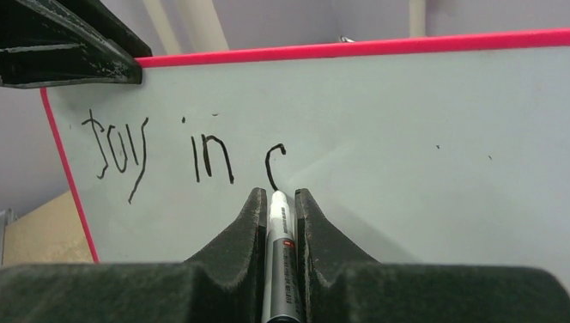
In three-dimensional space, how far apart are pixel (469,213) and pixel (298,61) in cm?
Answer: approx. 10.6cm
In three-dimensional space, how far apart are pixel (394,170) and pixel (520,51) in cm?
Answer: approx. 7.1cm
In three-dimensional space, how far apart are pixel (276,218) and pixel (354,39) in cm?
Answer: approx. 74.7cm
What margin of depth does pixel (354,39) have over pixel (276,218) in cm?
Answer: approx. 67.4cm
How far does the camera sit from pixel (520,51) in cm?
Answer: approx. 13.6cm
